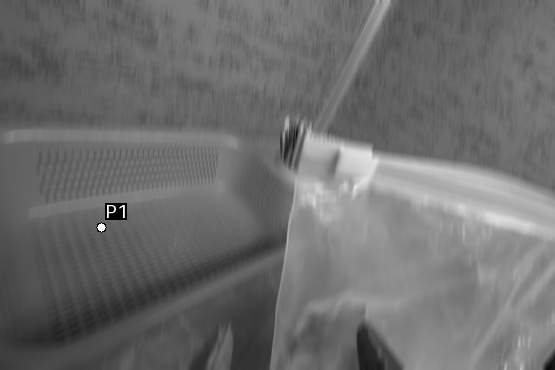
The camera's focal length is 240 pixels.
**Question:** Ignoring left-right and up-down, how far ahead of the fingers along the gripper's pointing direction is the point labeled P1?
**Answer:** Approximately 0.206 meters.

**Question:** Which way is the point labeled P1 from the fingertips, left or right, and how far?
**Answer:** Left: 0.254 meters.

